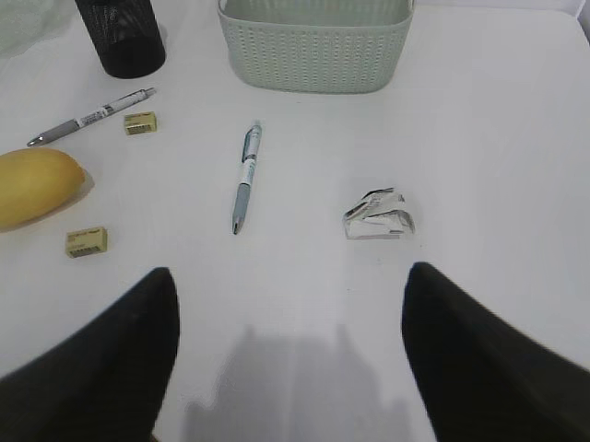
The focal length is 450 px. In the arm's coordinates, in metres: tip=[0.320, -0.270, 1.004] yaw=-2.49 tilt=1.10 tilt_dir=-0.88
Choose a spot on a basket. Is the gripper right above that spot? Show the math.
Basket: at (314, 51)
Going straight down, the gripper lands: below the picture
Error right in the picture ~ 0.019 m
Error up in the picture ~ 0.359 m
Picture right, in the arm's axes = (cos(yaw), sin(yaw)) = (cos(-2.49), sin(-2.49)) = (-0.795, -0.606)
Picture up, in the arm's axes = (-sin(yaw), cos(yaw)) = (0.606, -0.795)
Move = error right * picture right + error up * picture up = 0.019 * (-0.795, -0.606) + 0.359 * (0.606, -0.795) = (0.202, -0.297) m
Goal = tip + move = (0.320, -0.270) + (0.202, -0.297) = (0.522, -0.567) m
Distance to move = sqrt(0.202**2 + (-0.297)**2) = 0.359 m
Lined up (within 0.02 m)? 0.359 >= 0.02, so no
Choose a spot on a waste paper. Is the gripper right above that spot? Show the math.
Waste paper: at (380, 216)
Going straight down, the gripper lands: below the picture
Error right in the picture ~ 0.069 m
Error up in the picture ~ 0.184 m
Picture right, in the arm's axes = (cos(yaw), sin(yaw)) = (cos(-2.49), sin(-2.49)) = (-0.795, -0.606)
Picture up, in the arm's axes = (-sin(yaw), cos(yaw)) = (0.606, -0.795)
Move = error right * picture right + error up * picture up = 0.069 * (-0.795, -0.606) + 0.184 * (0.606, -0.795) = (0.057, -0.188) m
Goal = tip + move = (0.320, -0.270) + (0.057, -0.188) = (0.377, -0.458) m
Distance to move = sqrt(0.057**2 + (-0.188)**2) = 0.196 m
Lined up (within 0.02 m)? 0.196 >= 0.02, so no
